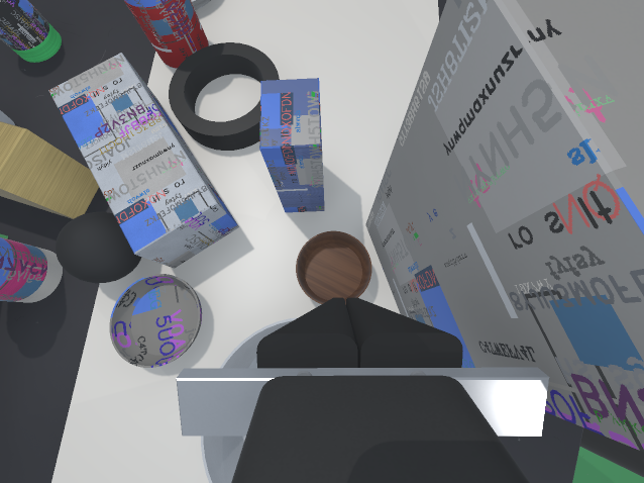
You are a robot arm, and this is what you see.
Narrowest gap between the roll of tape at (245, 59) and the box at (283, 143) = 0.04m
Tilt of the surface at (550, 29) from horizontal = 0°
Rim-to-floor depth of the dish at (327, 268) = 0.02m
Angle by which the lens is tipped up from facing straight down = 15°
